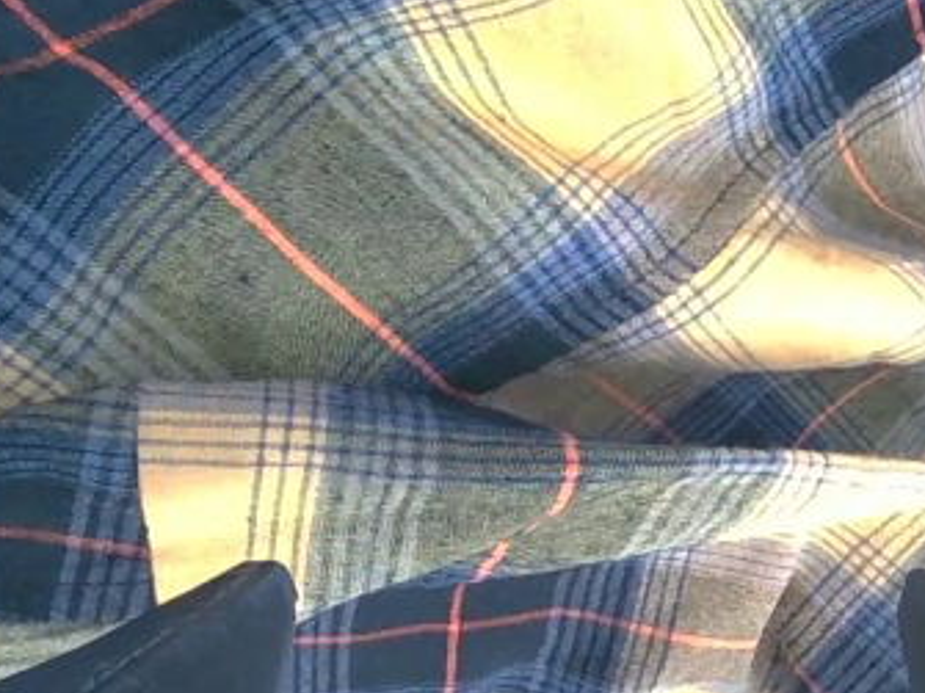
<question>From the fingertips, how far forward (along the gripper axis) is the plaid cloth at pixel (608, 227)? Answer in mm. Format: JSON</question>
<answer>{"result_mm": 70}</answer>
